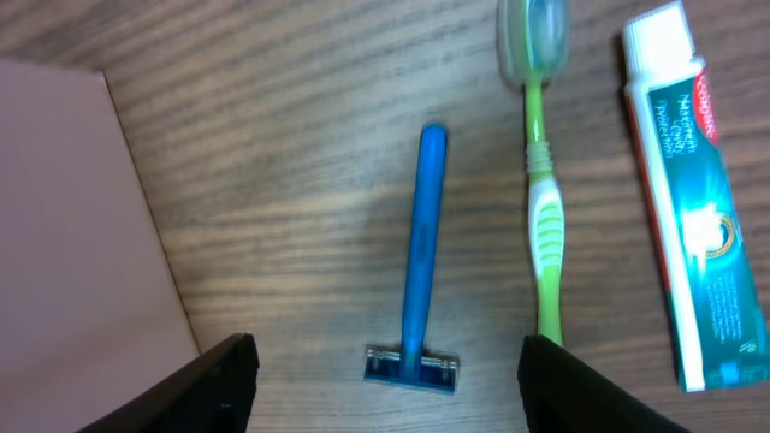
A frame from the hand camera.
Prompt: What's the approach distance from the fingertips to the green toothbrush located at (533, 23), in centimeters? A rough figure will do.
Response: Still 7 cm.

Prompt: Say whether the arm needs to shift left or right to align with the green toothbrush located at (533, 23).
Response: Right.

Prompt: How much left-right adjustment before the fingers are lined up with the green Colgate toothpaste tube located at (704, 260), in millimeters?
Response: About 113 mm right, I think.

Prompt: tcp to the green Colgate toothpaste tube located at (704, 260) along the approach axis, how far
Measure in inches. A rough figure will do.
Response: Around 2 in forward.

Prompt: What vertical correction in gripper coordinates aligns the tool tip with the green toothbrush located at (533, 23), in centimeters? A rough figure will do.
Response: It's 8 cm up.

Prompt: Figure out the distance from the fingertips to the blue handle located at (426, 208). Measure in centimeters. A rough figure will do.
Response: Estimated at 7 cm.

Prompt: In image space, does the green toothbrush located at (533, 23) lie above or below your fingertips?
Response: The green toothbrush located at (533, 23) appears above the fingertips in the picture.

